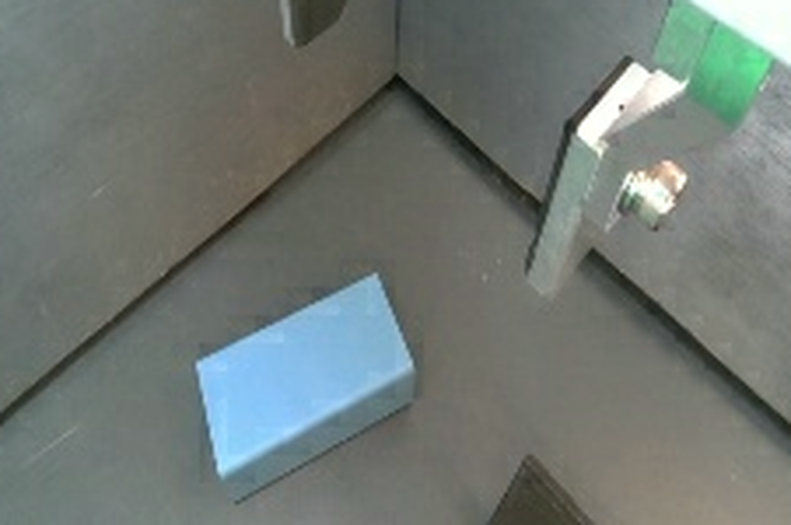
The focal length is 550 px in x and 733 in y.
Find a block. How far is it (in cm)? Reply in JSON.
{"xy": [302, 386], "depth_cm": 27.0}
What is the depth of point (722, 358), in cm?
30.1
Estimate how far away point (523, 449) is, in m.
0.288
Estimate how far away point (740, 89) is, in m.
0.092
